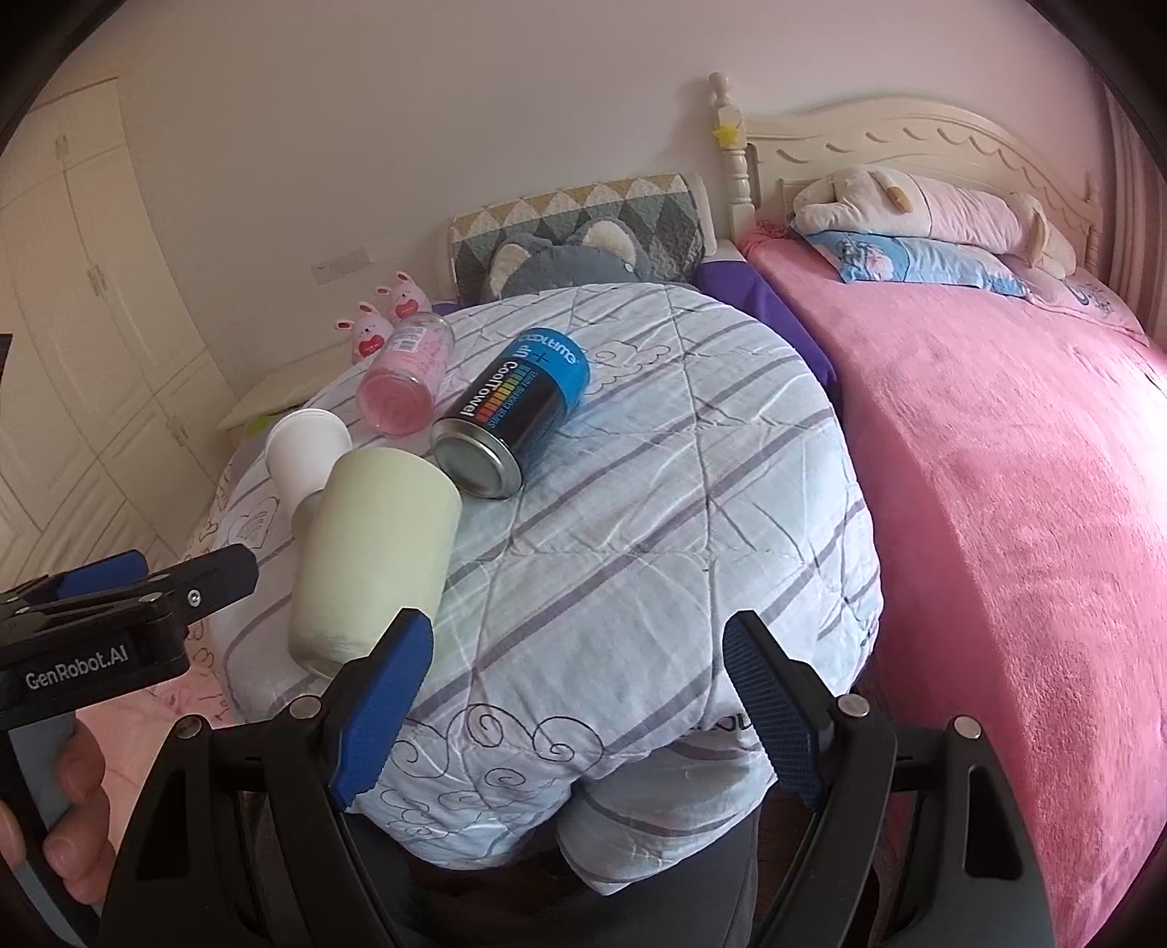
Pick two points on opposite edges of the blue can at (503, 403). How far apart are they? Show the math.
Real size ≈ 5.6 cm
Opposite edges: (476, 379), (545, 439)
Size in the image = sqrt((545 - 476)^2 + (439 - 379)^2) = 91 px
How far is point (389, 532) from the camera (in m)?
0.192
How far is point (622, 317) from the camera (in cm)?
43.1
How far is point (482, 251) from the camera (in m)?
1.056
